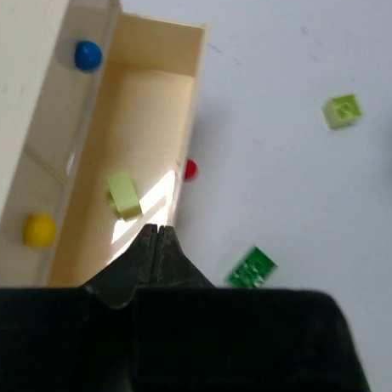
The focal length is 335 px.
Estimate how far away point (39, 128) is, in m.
0.16
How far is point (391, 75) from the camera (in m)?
0.43
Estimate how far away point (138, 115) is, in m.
0.32
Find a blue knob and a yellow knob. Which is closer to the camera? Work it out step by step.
Blue knob: pixel (87, 53), depth ≈ 19.7 cm
Yellow knob: pixel (38, 229), depth ≈ 17.6 cm
Compare the depths: 17.6 < 19.7
Closer to the camera: yellow knob
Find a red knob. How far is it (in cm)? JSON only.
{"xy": [191, 168], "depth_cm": 27.3}
